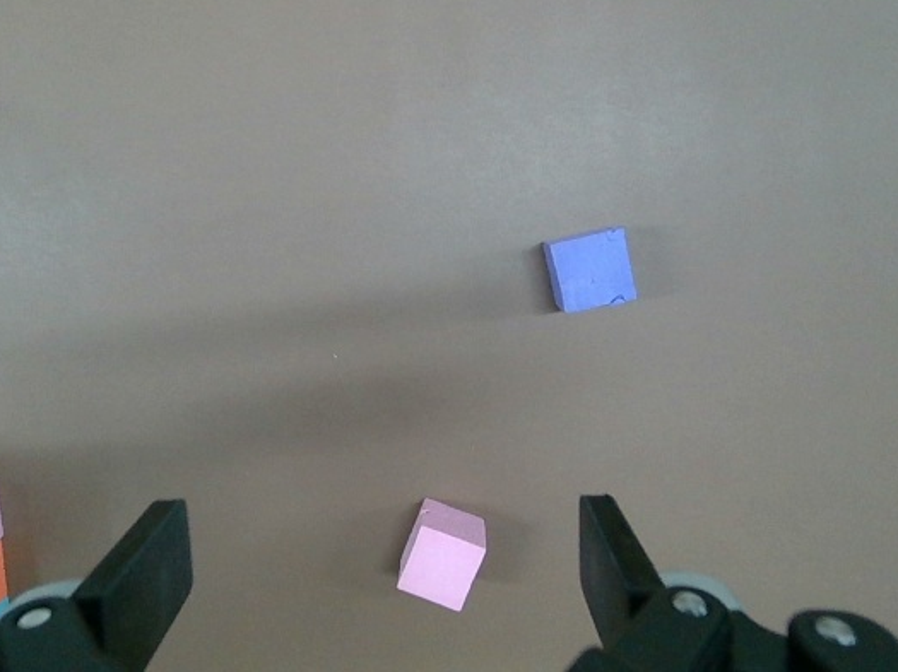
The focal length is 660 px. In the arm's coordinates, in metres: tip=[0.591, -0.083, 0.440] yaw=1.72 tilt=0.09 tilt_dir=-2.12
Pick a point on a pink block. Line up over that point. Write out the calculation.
Pink block: at (447, 548)
Spot straight below the gripper: (447, 300)
Error right in the image ≈ 0.000 m
Error up in the image ≈ -0.204 m
Image right, in the arm's axes = (cos(yaw), sin(yaw)) = (cos(1.72), sin(1.72)) = (-0.149, 0.989)
Image up, in the arm's axes = (-sin(yaw), cos(yaw)) = (-0.989, -0.149)
Move = error right · image right + error up · image up = 0.000 · (-0.149, 0.989) + (-0.204) · (-0.989, -0.149) = (0.202, 0.030) m
New position = tip + move = (0.591, -0.083) + (0.202, 0.030) = (0.793, -0.053) m
Distance to move = √(0.202² + 0.030²) = 0.204 m
Lined up before the move (within 0.02 m)? 0.204 ≥ 0.02, so no
